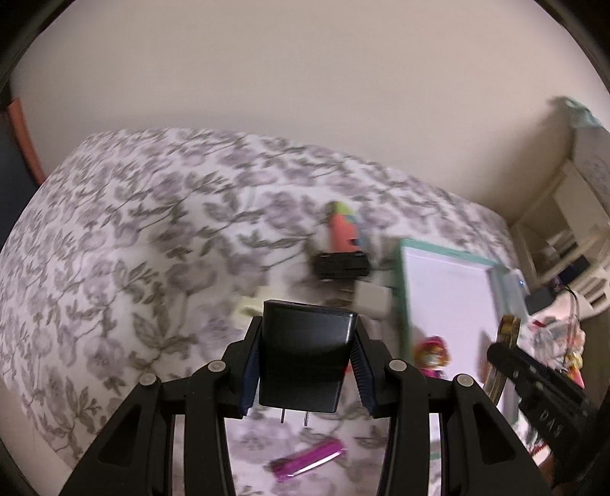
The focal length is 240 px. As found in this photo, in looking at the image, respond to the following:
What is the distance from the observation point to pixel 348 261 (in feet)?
0.930

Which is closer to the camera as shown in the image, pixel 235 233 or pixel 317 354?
pixel 317 354

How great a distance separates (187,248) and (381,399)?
0.974 feet

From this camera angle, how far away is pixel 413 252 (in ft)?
1.077

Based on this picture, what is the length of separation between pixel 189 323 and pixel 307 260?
168 millimetres

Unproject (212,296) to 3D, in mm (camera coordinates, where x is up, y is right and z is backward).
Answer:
(-41, -108, -262)

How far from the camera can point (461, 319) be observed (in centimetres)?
28.9

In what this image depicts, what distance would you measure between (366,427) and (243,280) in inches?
8.96

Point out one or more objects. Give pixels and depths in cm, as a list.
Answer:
- black charger (305, 359): 9.2 cm
- grey floral cloth (126, 244): 27.4 cm
- purple tube (309, 461): 17.5 cm

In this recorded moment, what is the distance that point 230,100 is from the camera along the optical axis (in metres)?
0.397

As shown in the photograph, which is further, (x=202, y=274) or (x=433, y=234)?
(x=433, y=234)

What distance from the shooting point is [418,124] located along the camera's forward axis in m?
0.374

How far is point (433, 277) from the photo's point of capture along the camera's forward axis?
0.319 metres

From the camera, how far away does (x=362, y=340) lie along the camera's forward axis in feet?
0.292

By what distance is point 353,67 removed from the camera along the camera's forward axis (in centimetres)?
31.1

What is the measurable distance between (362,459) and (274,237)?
30.4cm

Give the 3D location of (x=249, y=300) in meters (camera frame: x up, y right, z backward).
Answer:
(-0.042, -0.059, -0.247)
